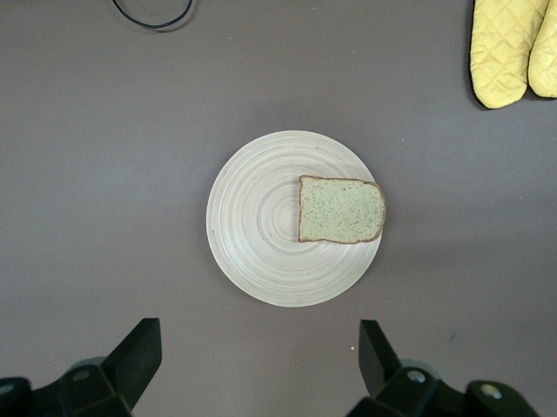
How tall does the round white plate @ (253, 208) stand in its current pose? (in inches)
around 1.5 inches

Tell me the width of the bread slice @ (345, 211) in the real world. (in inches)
around 5.6 inches

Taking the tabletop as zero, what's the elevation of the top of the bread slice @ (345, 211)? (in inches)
around 2.4 inches

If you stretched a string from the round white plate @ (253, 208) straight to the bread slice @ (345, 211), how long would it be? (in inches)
around 6.2 inches

